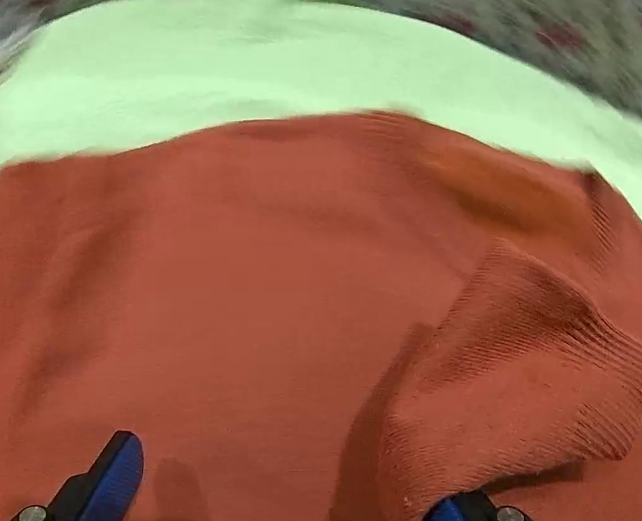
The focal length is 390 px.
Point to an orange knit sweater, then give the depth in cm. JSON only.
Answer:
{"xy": [214, 298], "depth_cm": 15.6}

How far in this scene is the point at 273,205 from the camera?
18.7 cm

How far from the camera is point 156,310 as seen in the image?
0.148 meters

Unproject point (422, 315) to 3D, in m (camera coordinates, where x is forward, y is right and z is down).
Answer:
(0.167, 0.045, 0.023)

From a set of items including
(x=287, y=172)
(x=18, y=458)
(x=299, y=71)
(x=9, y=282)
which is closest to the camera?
(x=18, y=458)

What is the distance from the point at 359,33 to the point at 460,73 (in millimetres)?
77

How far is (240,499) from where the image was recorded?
11.2 cm

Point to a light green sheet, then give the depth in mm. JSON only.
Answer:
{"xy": [228, 65], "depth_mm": 241}

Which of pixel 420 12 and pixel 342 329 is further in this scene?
pixel 420 12

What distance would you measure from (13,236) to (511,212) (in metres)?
0.257

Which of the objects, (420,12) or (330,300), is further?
(420,12)

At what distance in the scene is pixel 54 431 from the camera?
0.111m

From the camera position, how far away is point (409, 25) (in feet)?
0.869

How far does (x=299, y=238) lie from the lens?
7.03 inches

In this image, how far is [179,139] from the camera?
0.195 metres

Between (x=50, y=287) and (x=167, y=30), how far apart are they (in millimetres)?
234

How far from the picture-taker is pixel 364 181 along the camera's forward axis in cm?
19.4

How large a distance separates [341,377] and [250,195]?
0.318 feet

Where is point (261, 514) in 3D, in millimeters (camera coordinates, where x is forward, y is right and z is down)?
(110, -18, 85)
